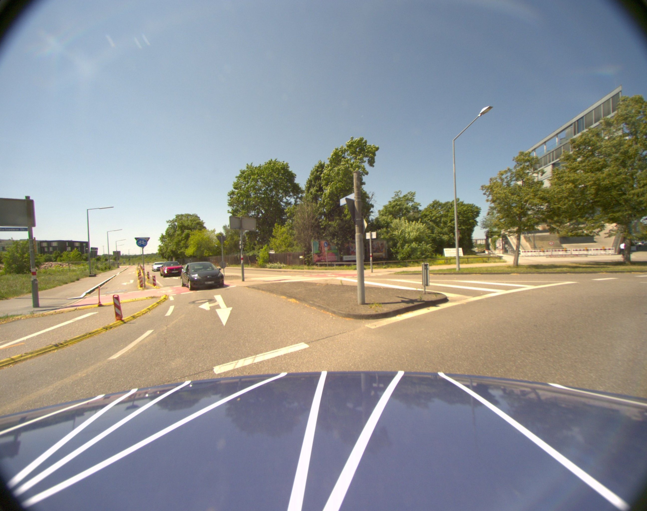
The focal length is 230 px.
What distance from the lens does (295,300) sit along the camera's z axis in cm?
791

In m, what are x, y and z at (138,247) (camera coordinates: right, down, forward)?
(-11.84, -0.66, 14.47)

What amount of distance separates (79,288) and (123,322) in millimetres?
14494

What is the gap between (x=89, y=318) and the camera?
7.47 meters

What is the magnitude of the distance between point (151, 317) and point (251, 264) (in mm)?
29006

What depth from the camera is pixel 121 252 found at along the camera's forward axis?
6630cm

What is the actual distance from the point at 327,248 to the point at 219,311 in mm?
16995

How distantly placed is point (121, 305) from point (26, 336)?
339 centimetres

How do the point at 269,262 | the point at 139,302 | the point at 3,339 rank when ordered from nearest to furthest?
1. the point at 3,339
2. the point at 139,302
3. the point at 269,262

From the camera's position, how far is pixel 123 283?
19.6m

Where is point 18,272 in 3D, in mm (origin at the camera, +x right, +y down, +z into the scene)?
(-42022, 2020, 31135)

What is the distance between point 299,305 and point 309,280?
7.94 metres

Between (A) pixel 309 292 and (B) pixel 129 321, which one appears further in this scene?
(A) pixel 309 292

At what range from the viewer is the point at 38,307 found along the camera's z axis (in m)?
9.25

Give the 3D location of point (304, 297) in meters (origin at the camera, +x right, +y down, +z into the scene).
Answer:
(-0.75, 1.45, 8.40)

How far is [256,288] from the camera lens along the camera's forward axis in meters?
11.5

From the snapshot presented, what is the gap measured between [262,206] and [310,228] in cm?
2153

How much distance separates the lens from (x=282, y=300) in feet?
28.0

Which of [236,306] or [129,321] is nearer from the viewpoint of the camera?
[129,321]

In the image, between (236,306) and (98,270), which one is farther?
(98,270)

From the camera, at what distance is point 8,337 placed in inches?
231

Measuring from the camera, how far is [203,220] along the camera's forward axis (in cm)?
6079

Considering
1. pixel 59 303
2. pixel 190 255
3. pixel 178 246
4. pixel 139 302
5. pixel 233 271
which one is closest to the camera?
pixel 139 302
